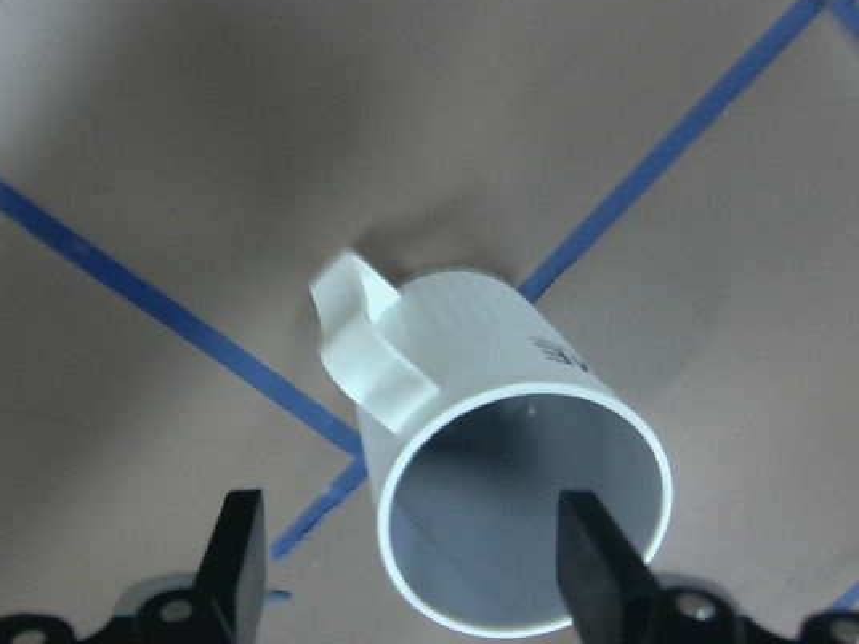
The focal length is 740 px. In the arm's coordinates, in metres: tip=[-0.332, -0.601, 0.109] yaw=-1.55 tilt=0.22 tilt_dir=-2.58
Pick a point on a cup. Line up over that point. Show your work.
Cup: at (486, 418)
Where the gripper would land: (385, 451)
Error right in the image ≈ 0.053 m
Error up in the image ≈ -0.043 m (as if seen from straight overhead; perspective puts the point's pixel above the landing spot)
Image right, in the arm's axes = (cos(yaw), sin(yaw)) = (cos(-1.55), sin(-1.55)) = (0.021, -1.000)
Image up, in the arm's axes = (-sin(yaw), cos(yaw)) = (1.000, 0.021)
Move = error right × image right + error up × image up = 0.053 × (0.021, -1.000) + (-0.043) × (1.000, 0.021) = (-0.042, -0.054) m
Goal = tip + move = (-0.332, -0.601) + (-0.042, -0.054) = (-0.374, -0.655) m
Length of the move = √((-0.042)² + (-0.054)²) = 0.068 m
Lined up before moving (within 0.02 m)? 0.068 ≥ 0.02, so no
